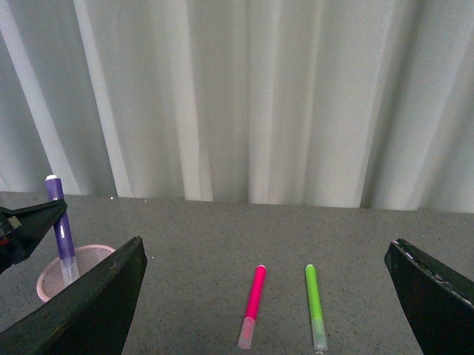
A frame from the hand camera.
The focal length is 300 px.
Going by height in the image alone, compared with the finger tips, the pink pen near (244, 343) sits lower.
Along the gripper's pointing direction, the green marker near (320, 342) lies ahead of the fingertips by 14 centimeters.
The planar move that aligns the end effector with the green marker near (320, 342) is 9 centimeters right and 28 centimeters down.
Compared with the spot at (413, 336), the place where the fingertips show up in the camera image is higher.
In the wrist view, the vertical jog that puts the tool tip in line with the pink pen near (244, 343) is 28 centimeters down.
